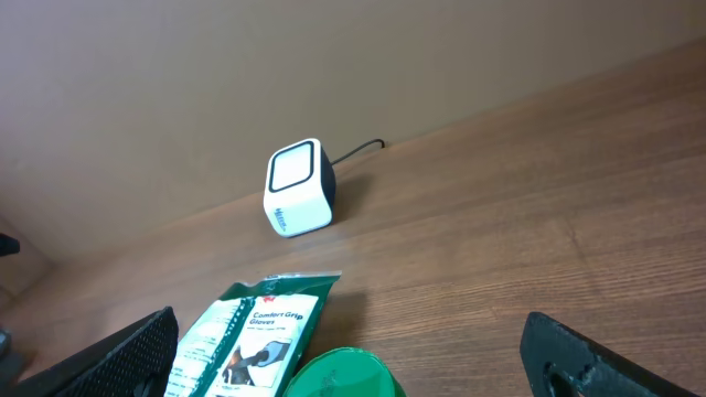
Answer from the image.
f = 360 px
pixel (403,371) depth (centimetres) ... 26.6
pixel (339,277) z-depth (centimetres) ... 34.5
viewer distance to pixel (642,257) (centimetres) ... 25.8
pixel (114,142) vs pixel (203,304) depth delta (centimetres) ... 23.3
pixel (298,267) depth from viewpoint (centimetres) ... 43.5
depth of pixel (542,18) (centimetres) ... 47.9
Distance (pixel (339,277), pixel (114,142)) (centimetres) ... 59.3
